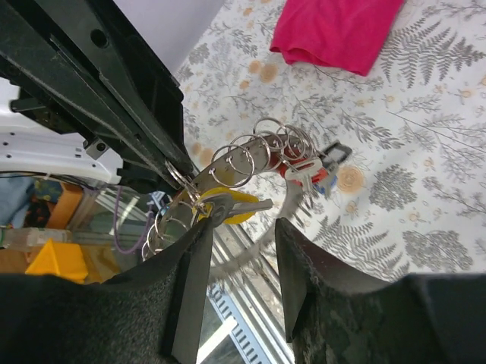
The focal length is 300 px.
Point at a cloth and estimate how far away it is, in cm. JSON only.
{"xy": [329, 33], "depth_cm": 46.6}
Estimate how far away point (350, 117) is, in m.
0.448
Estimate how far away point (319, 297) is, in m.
0.063
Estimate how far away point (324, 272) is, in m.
0.079
